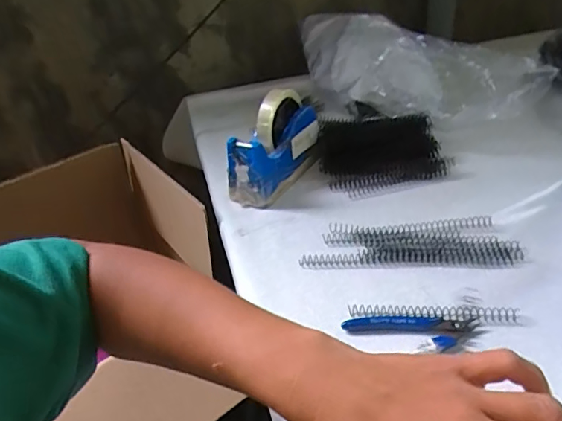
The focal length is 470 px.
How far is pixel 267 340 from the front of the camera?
0.859 ft

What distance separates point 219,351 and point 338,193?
0.39 meters

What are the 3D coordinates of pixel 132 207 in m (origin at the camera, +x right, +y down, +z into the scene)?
(-0.260, -0.006, 0.834)

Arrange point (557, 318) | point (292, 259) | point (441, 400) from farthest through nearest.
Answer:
point (292, 259)
point (557, 318)
point (441, 400)

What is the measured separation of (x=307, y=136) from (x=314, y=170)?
49mm

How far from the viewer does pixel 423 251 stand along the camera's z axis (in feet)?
1.69

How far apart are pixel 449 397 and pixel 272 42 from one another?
930 mm

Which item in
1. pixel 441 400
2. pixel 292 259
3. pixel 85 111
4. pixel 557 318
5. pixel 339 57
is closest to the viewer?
pixel 441 400

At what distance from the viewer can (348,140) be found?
2.210 ft

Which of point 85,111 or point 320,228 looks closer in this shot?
point 320,228

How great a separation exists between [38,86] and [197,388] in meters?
0.73

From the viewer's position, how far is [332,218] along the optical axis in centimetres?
56.5

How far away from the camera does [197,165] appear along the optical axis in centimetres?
106.3

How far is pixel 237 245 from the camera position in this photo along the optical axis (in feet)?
1.83

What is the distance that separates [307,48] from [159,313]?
741 millimetres

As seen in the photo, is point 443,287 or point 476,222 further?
point 476,222

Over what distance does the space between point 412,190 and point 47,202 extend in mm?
591

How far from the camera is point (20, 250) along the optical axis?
29.9cm

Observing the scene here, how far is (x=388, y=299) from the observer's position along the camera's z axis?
46.4 centimetres

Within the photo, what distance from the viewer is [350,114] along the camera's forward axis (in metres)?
0.77

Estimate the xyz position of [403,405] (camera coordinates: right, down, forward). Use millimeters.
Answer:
(58, 93, 225)

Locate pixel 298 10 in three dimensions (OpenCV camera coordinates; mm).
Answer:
(37, -418, 985)

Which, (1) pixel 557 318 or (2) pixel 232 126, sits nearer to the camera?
(1) pixel 557 318
